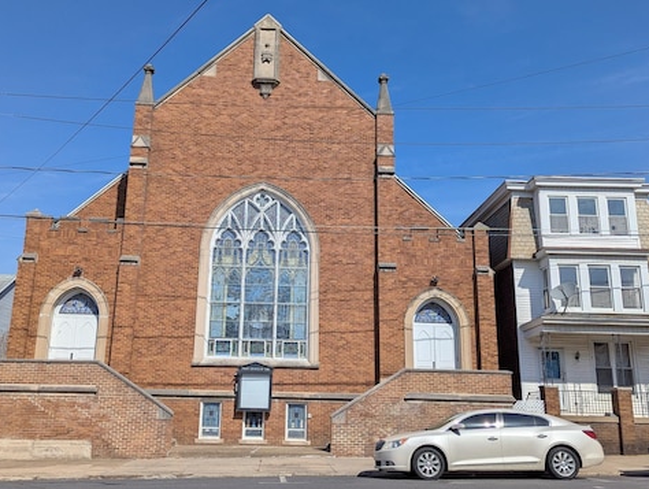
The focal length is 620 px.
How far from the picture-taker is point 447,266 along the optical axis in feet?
71.2

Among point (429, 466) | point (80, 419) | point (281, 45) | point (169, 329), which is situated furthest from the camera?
point (281, 45)

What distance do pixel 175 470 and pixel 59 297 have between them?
9.38 metres

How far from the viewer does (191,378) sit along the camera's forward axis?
772 inches

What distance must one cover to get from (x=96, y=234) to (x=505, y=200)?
51.6ft

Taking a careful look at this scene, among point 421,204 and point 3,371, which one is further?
point 421,204

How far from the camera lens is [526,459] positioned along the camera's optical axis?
1195 cm

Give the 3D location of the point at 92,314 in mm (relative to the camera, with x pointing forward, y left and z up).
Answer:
(20344, 7820, -2346)

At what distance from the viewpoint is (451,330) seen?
21.3 m

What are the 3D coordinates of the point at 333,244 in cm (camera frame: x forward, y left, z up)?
(2164, -30, 0)

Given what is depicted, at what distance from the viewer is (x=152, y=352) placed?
1977cm

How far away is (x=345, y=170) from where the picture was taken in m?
22.4

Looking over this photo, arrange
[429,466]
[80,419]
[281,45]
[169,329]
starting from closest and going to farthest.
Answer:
[429,466] < [80,419] < [169,329] < [281,45]

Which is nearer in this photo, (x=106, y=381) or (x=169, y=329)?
(x=106, y=381)

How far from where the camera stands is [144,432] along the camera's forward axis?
631 inches

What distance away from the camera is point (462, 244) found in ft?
72.2

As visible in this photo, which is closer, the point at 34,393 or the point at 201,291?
the point at 34,393

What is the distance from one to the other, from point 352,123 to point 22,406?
1449cm

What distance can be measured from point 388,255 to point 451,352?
395cm

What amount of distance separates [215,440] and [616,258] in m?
15.8

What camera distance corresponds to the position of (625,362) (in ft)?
74.1

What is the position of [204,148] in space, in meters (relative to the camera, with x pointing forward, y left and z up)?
(22.01, 4.28, 3.42)

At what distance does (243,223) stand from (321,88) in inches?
238
